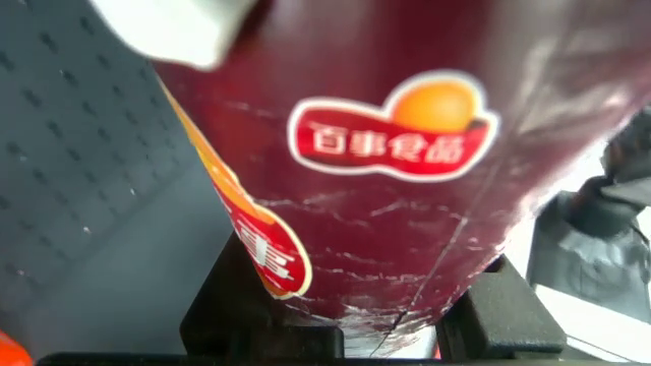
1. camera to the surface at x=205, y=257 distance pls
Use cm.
approximately 29.5 cm
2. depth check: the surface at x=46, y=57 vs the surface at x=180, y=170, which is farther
the surface at x=180, y=170
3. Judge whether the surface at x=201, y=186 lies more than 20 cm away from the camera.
yes
